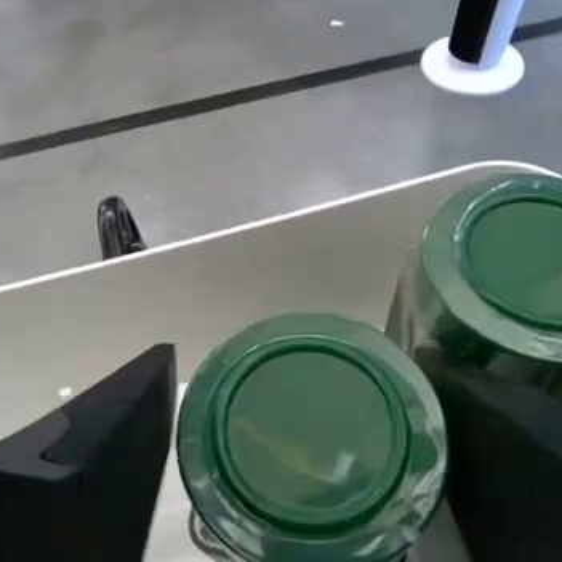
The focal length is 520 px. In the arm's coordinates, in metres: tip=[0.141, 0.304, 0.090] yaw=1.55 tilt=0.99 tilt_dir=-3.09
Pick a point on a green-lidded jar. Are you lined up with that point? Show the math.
Green-lidded jar: pixel (311, 421)
Spot straight below the gripper: (283, 369)
Error right in the picture ≈ 0.004 m
Error up in the picture ≈ -0.021 m
Picture right, in the arm's axes = (cos(yaw), sin(yaw)) = (cos(1.55), sin(1.55)) = (0.021, 1.000)
Picture up, in the arm's axes = (-sin(yaw), cos(yaw)) = (-1.000, 0.021)
Move = error right × picture right + error up × picture up = 0.004 × (0.021, 1.000) + (-0.021) × (-1.000, 0.021) = (0.021, 0.004) m
Target = tip + move = (0.141, 0.304) + (0.021, 0.004) = (0.162, 0.308) m
Distance to move = √(0.021² + 0.004²) = 0.021 m
Lined up (within 0.02 m)? 0.021 ≥ 0.02, so no
